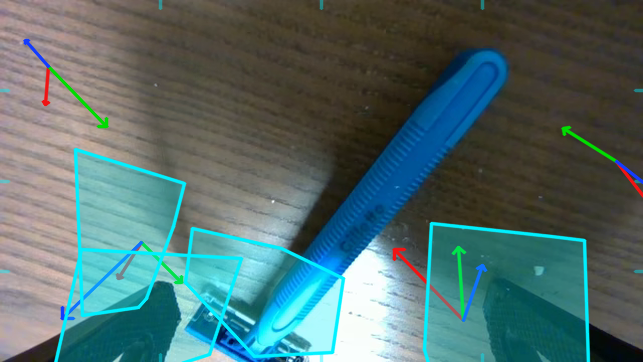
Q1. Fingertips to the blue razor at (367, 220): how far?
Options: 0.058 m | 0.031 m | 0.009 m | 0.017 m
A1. 0.031 m

